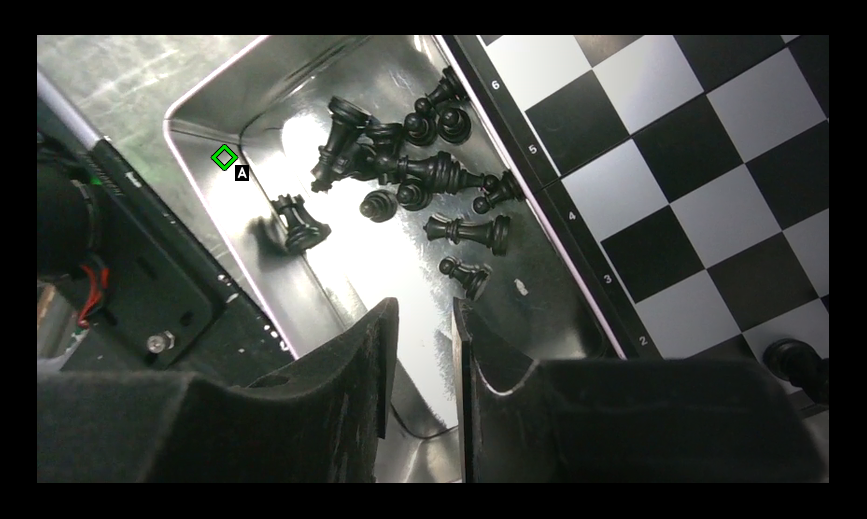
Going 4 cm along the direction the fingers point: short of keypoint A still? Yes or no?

yes

